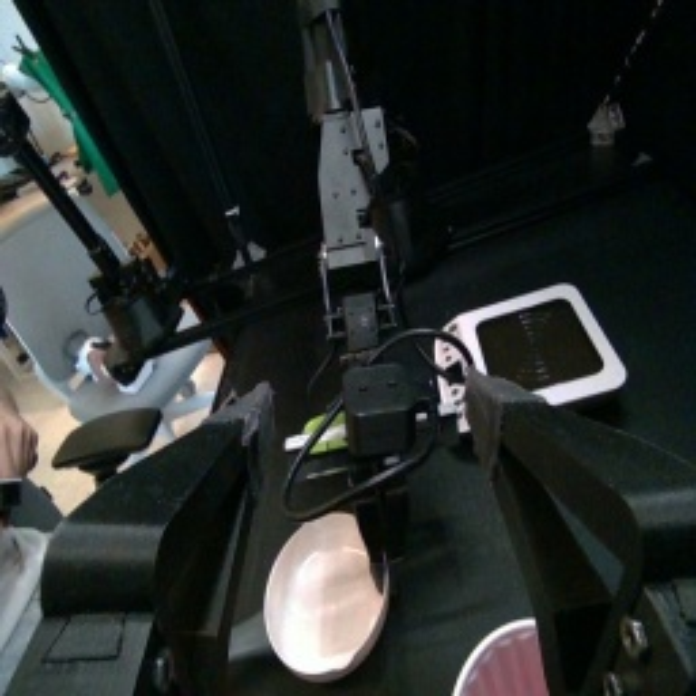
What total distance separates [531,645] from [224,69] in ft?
2.495

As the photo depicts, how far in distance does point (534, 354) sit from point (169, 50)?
2.154 ft

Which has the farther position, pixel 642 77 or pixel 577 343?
pixel 642 77

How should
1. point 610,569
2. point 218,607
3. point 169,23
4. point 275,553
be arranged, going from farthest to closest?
1. point 169,23
2. point 275,553
3. point 610,569
4. point 218,607

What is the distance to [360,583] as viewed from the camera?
388 mm

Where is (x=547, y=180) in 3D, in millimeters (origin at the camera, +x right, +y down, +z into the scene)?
(353, -221, 758)

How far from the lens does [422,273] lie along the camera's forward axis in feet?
2.287

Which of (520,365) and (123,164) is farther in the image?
(123,164)

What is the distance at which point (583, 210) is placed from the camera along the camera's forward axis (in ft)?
2.277

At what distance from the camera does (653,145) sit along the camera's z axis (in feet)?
2.294

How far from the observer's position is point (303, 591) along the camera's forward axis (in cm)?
39.9

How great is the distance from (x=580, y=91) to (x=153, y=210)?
815mm

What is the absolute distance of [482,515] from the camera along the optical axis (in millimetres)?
414

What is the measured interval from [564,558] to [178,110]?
32.38 inches

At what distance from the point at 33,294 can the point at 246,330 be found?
33.20 inches

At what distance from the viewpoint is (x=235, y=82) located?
74.2cm

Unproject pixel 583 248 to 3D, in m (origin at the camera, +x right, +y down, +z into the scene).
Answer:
(0.346, -0.108, 0.630)

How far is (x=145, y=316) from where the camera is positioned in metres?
0.757

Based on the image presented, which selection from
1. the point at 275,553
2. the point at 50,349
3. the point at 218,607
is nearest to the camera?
the point at 218,607

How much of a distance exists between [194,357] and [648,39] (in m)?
1.192

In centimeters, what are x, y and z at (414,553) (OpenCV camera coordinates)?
(6.2, 15.0, 41.2)

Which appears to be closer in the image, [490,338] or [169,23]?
[490,338]

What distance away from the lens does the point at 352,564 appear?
397 millimetres
